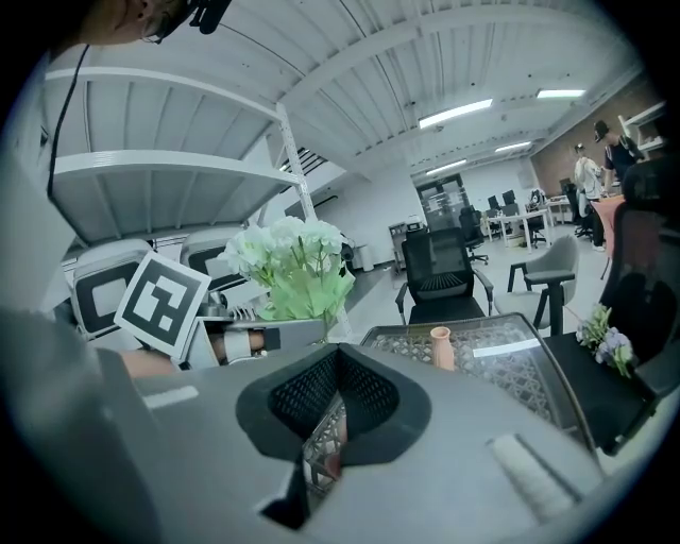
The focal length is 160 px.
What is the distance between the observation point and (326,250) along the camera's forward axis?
0.585 ft

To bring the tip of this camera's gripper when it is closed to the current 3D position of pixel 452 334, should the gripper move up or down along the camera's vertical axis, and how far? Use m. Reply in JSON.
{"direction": "down", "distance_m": 0.188}

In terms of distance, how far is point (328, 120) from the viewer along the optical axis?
182.2cm

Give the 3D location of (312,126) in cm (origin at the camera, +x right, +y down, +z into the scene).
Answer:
(-41.6, -201.0, 187.0)

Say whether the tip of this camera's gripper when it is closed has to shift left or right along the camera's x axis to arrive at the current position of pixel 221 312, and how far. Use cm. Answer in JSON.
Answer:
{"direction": "left", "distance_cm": 9.1}

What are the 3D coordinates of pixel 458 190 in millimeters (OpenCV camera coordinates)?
(3619, -2342, 4069)

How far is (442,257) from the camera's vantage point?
3.491 ft

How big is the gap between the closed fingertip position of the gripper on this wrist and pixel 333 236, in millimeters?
111

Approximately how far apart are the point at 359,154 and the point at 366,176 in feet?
2.29

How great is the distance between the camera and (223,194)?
1.919 ft

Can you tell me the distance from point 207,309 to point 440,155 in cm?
544.9

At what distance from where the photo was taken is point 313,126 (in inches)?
73.66

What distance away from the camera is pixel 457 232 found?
1015 millimetres

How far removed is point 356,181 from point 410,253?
381.1cm

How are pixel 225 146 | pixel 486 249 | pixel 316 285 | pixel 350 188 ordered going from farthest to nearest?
pixel 350 188
pixel 486 249
pixel 225 146
pixel 316 285

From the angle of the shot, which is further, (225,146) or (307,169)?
(307,169)

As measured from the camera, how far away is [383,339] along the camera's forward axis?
2.003 ft

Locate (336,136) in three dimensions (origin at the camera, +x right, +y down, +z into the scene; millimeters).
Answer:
(-91, -2163, 2251)

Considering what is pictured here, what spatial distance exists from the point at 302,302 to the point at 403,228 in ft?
13.93

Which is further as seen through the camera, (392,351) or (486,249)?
(486,249)

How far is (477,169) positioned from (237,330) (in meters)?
6.40

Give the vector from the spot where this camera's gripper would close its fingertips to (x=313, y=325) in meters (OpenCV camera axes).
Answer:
(-0.022, 0.008, 0.052)

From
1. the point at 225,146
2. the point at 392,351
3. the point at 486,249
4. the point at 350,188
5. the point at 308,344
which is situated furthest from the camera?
the point at 350,188

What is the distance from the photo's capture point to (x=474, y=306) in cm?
84.9

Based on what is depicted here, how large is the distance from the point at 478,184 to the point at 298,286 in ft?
20.25

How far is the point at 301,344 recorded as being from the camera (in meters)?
0.14

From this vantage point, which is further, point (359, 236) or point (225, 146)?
point (359, 236)
